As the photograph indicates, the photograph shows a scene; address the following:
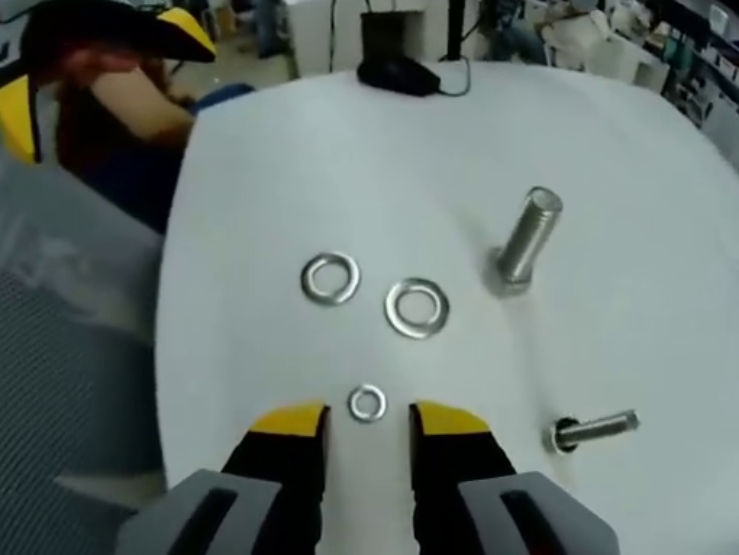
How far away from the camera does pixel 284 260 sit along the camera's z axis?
193 mm

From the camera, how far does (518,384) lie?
0.143 meters

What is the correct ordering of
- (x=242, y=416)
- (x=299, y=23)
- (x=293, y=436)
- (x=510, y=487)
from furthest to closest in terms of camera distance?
(x=299, y=23)
(x=242, y=416)
(x=293, y=436)
(x=510, y=487)

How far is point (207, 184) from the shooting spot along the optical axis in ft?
0.800

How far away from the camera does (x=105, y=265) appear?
16.5 centimetres

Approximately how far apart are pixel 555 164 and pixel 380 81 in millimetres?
224

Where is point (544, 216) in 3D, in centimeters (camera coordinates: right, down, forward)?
(8.0, -2.7, 12.3)

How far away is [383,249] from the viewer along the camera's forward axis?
194 millimetres

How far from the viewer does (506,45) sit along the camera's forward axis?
56.27 inches

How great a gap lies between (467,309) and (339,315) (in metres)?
0.072

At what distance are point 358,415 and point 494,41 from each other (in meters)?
2.245

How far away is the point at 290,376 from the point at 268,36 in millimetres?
3909

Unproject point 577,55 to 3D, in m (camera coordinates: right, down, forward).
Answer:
(1.313, -1.358, 1.195)

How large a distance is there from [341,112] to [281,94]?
111 millimetres

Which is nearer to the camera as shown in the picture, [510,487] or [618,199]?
[510,487]

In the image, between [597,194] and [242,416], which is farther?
[597,194]

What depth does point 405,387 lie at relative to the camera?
147 millimetres

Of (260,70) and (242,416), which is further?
(260,70)

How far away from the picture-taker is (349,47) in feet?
4.941

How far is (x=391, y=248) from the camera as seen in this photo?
194mm

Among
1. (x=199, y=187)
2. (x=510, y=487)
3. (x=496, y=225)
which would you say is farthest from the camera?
(x=199, y=187)

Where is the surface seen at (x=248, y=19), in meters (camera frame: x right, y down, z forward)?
(-1.652, -3.590, 2.898)

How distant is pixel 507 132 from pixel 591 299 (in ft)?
0.636
